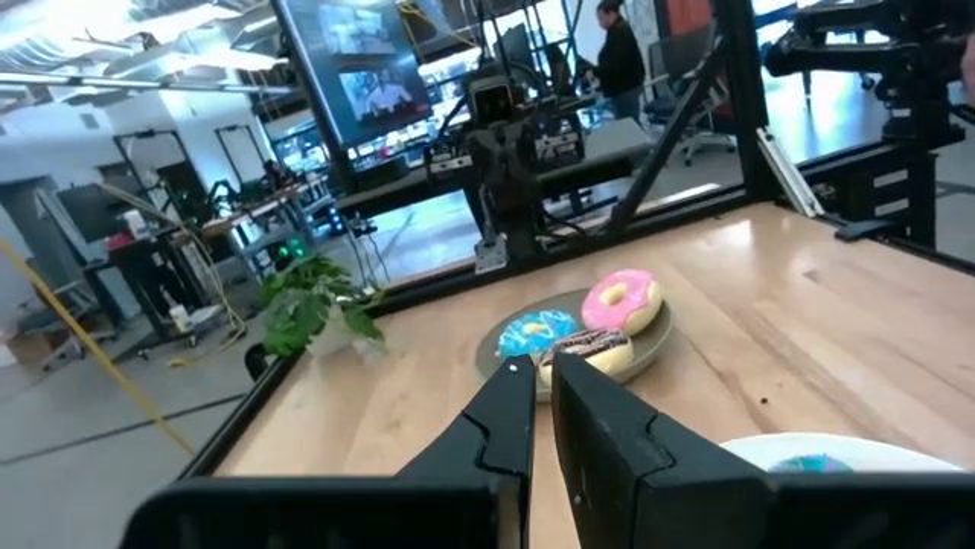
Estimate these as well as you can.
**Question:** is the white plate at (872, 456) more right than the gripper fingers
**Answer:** yes

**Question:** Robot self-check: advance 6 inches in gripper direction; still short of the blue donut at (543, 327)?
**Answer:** yes

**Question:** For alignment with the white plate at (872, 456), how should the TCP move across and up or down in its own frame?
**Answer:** Aligning the claw with the white plate at (872, 456) in the gripper's own frame takes 19.0 centimetres right and 12.0 centimetres down.

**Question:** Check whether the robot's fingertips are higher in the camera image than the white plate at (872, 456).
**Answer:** Yes.

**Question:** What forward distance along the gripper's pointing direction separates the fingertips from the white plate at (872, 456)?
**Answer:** Estimated 11.4 centimetres.

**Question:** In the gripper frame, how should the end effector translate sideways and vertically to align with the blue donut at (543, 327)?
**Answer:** The sideways and vertical offset from the gripper's axis to the blue donut at (543, 327) is 4.0 centimetres right and 16.0 centimetres down.

